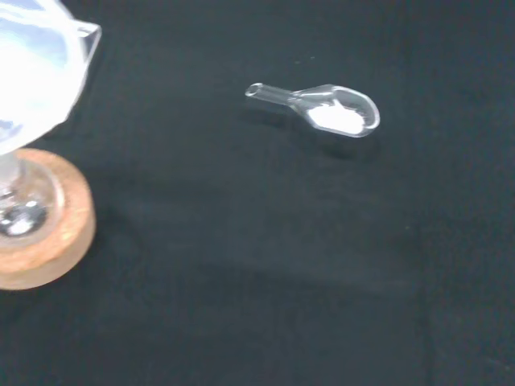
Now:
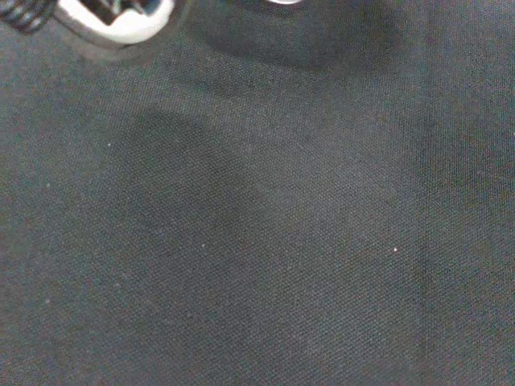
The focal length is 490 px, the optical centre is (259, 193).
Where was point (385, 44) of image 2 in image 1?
[398, 147]
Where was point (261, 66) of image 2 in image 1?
[352, 156]
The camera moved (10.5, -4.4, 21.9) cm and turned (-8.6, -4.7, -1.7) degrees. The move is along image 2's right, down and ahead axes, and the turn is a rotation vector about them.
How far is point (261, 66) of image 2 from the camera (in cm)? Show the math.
Match in image 1: (352, 156)
Lens distortion: small
With the camera's turn undone = (352, 156) rotated by (8.6, 4.7, 1.7) degrees = (399, 83)
Disparity in x = 399 - 261 = 138 px
Pixels from centre = 399 - 259 = 140 px
Depth = (focal length · move right - pixels from centre · move ahead) / disparity = (490 · 10.5 - 140 · 21.9) / 138 = (5145 - 3066) / 138 = 2079 / 138 = 15.1 cm
